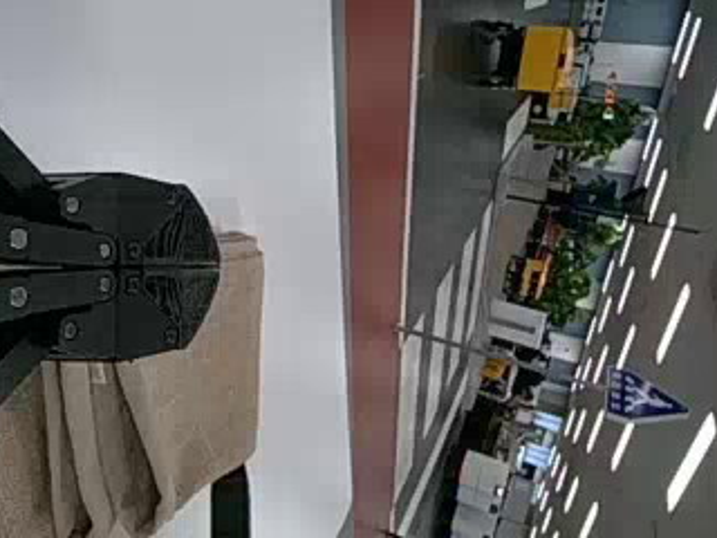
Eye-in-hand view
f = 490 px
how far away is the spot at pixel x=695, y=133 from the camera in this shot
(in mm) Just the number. 7919
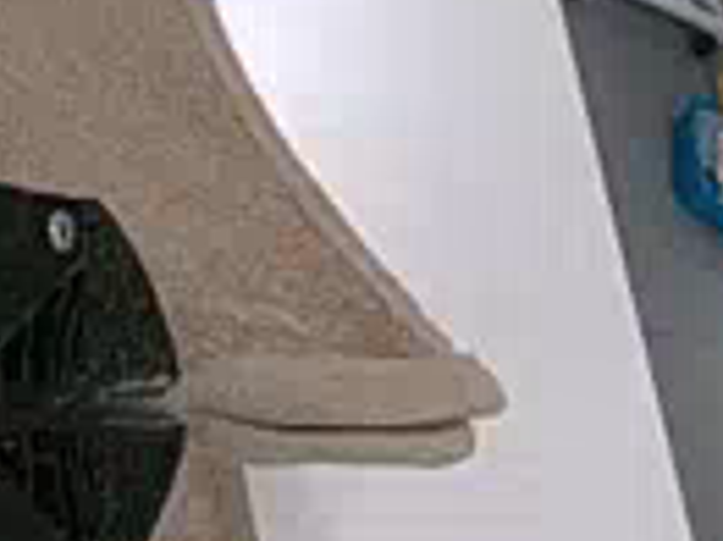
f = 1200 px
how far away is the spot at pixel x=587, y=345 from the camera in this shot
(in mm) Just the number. 491
